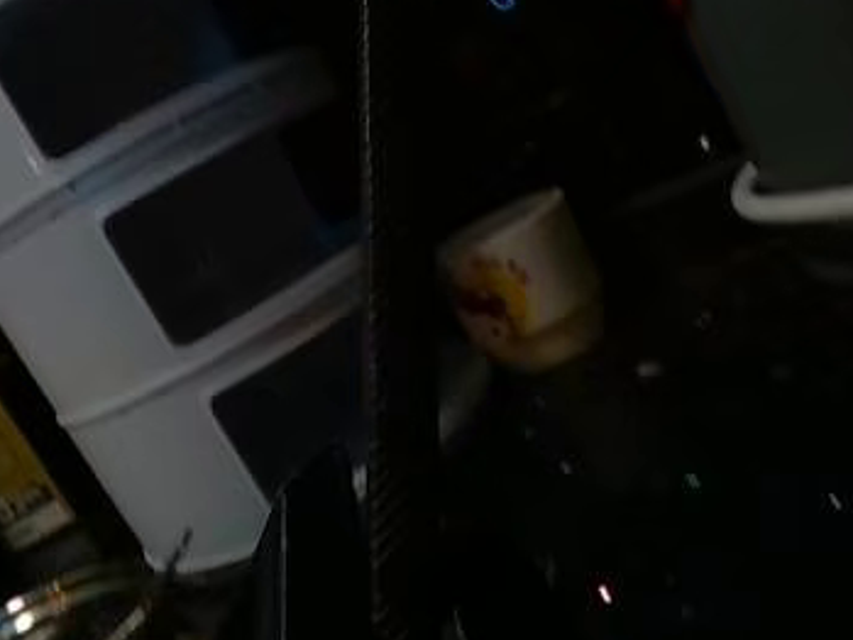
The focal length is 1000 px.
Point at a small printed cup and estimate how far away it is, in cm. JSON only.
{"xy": [526, 274], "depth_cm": 54.0}
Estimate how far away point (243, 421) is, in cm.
49.4
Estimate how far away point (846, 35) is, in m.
0.397
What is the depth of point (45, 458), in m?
0.821
